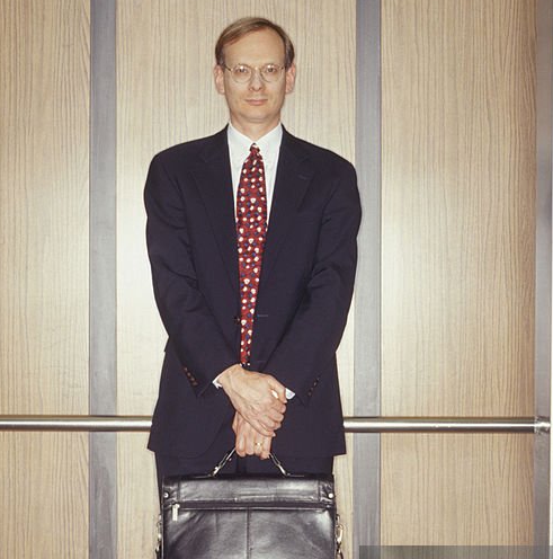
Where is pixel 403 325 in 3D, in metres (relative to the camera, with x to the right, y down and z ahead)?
(0.35, 0.13, 3.39)

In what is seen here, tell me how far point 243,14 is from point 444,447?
4.31 feet

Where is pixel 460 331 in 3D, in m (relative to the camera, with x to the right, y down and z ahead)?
(0.51, 0.15, 3.39)

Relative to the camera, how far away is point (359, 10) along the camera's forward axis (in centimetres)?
342

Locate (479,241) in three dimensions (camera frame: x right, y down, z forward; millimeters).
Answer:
(560, -102, 3400)

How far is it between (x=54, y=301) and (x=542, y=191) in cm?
178

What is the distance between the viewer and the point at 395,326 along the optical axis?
3393 mm

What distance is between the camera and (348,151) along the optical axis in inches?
134

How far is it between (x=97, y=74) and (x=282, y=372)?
3.38ft

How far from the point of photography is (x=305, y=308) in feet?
9.83

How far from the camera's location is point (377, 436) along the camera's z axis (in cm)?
337

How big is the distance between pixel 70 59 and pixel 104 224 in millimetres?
456

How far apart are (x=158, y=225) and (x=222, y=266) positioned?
20cm

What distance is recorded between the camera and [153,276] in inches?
120

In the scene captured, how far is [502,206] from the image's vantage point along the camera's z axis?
3.40 metres

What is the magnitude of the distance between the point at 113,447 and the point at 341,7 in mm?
1361

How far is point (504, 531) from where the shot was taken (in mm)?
3352

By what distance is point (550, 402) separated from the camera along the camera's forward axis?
1.87 metres

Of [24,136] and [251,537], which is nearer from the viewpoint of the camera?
[251,537]

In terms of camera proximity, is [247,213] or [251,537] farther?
[247,213]
